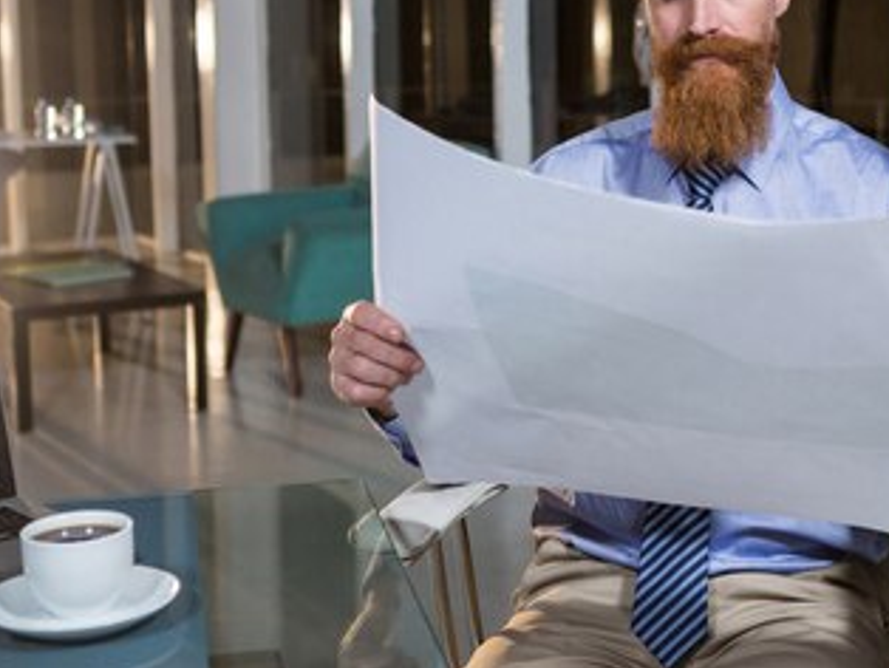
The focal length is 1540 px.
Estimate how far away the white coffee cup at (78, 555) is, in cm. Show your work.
Endpoints: (21, 559), (135, 559)
Physical size ≈ 10.8 cm
Size in the image = 135 − 21 = 114 px
Depth = focal length × physical size / size in the image = 1540 × 10.8 / 114 = 145.9 cm
